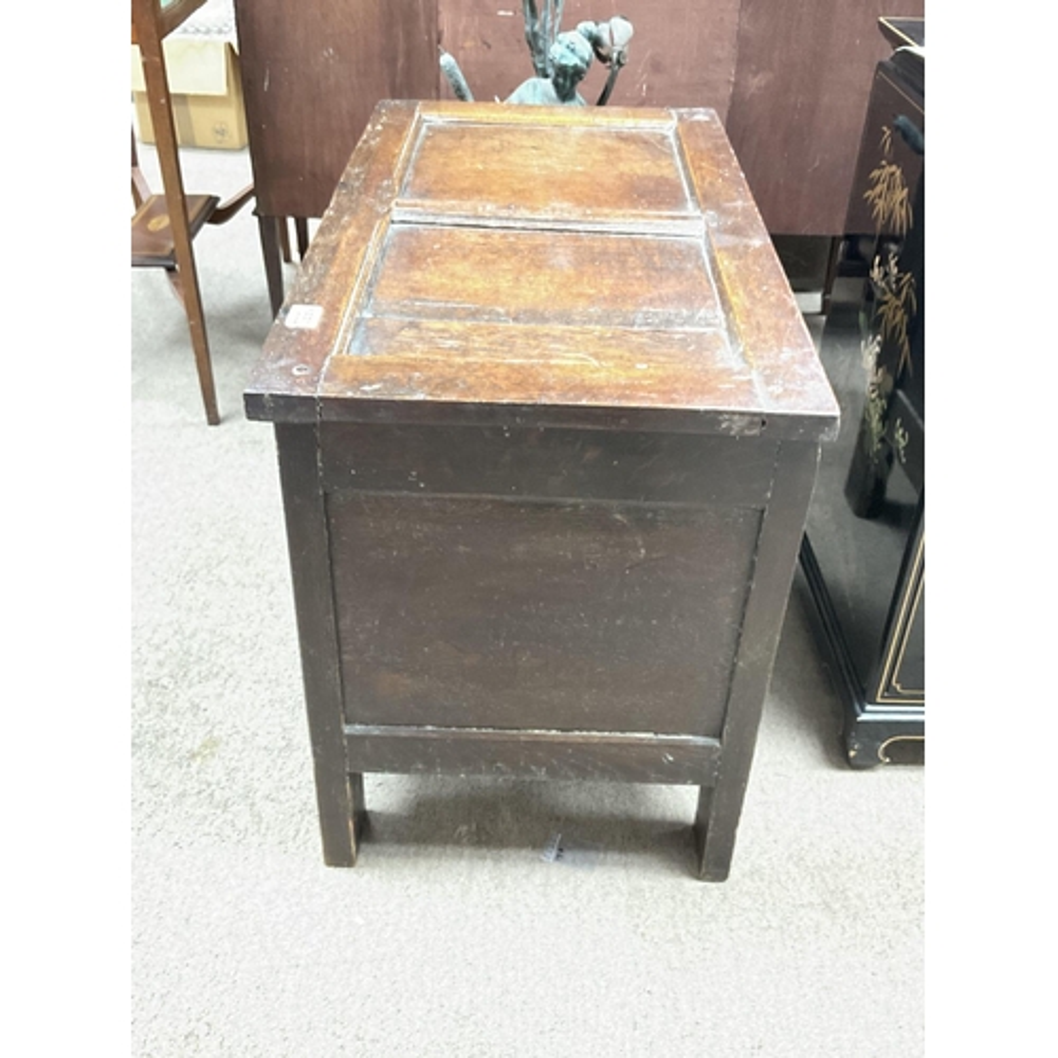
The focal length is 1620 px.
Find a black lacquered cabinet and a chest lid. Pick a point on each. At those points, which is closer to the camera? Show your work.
Black lacquered cabinet: pixel (879, 436), depth ~ 183.3 cm
Chest lid: pixel (542, 280), depth ~ 157.0 cm
Depths: 157.0 < 183.3
Answer: chest lid
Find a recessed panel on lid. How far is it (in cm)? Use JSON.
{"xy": [542, 276], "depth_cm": 157.8}
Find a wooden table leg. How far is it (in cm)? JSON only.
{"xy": [318, 644], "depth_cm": 154.2}
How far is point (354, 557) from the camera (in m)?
1.49
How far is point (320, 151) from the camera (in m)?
2.44
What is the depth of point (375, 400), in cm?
137.4
